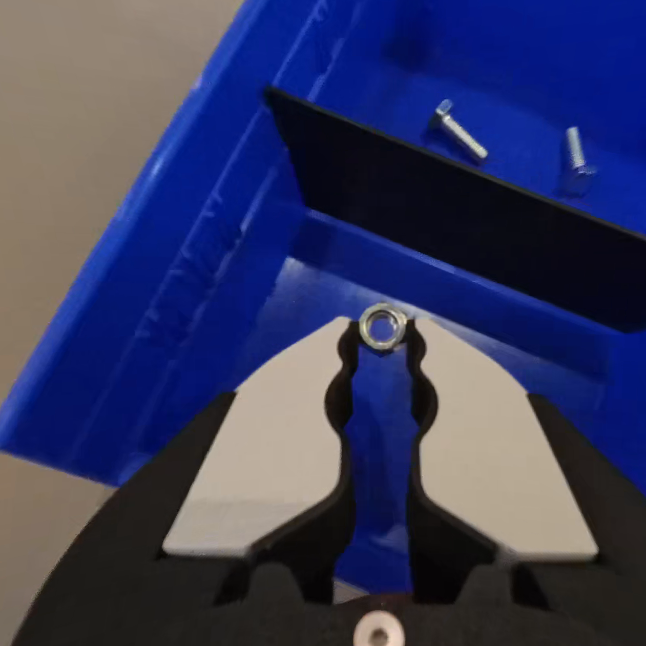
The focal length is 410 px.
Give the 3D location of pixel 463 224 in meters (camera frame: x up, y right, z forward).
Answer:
(0.042, 0.063, 0.176)

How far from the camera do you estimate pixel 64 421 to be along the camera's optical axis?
0.129 meters

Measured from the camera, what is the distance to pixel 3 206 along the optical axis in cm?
24.8

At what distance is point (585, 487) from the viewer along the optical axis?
64mm

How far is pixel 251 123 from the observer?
0.161 meters

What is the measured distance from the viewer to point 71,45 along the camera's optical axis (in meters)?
0.273

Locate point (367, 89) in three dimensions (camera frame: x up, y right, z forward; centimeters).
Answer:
(13.2, 2.9, 24.8)

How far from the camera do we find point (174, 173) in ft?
0.447

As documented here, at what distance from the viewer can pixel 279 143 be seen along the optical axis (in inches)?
7.17

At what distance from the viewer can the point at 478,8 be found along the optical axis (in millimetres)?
227

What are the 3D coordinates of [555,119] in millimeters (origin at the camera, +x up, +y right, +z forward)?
(123, 143, 243)

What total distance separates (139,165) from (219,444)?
0.214m

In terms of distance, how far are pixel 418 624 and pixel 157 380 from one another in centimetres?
13.4

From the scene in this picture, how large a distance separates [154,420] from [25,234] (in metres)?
0.142

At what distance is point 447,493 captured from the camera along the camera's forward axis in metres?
0.067
